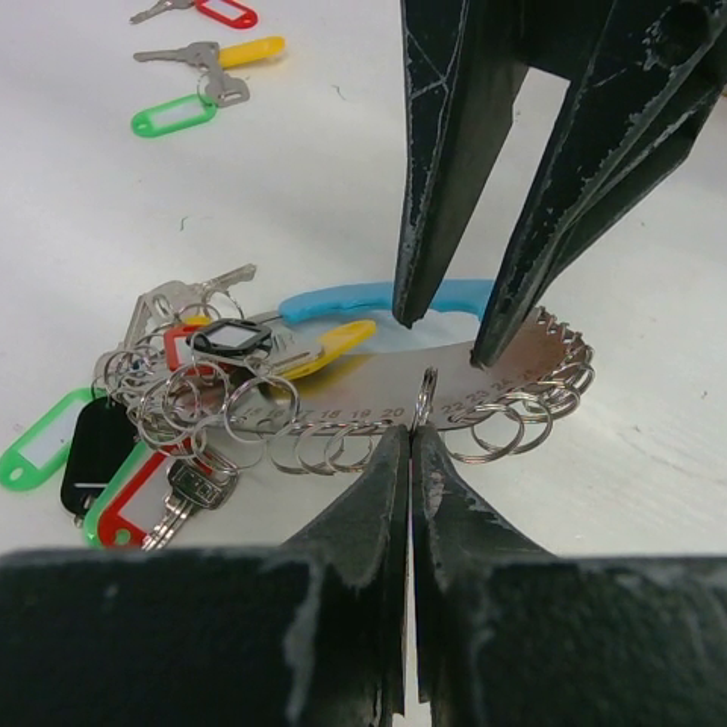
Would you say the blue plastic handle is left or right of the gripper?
Right
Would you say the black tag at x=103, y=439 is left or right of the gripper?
Left
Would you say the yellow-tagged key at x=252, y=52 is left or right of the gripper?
Left
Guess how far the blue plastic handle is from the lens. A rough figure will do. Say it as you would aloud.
Twenty-seven centimetres
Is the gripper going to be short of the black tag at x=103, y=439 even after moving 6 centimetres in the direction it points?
No
